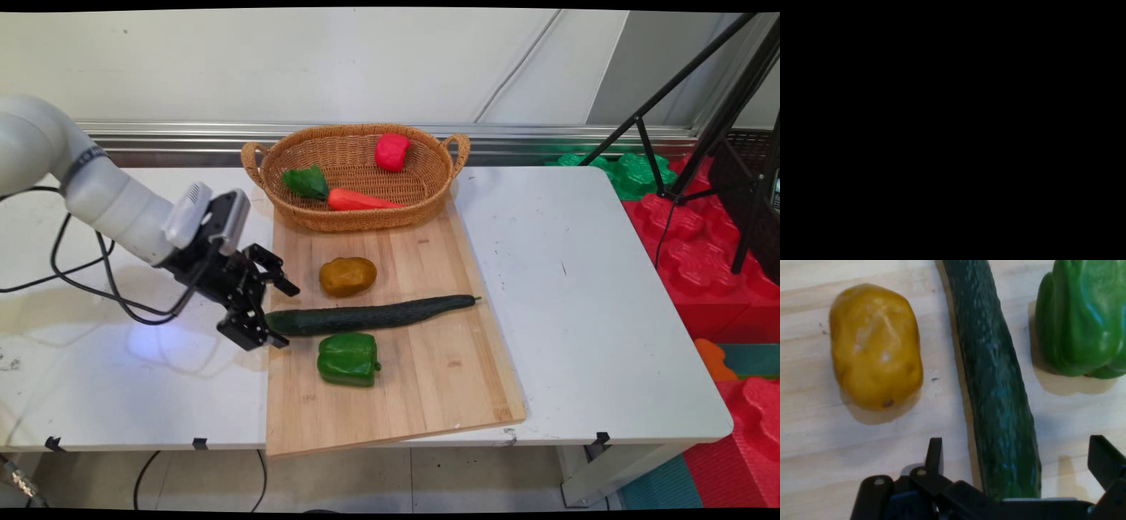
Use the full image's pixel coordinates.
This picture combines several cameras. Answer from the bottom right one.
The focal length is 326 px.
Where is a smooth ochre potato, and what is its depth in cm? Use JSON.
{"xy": [874, 346], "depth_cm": 20.0}
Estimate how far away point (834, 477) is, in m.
0.224
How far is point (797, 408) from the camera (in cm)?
24.3
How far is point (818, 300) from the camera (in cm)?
27.6
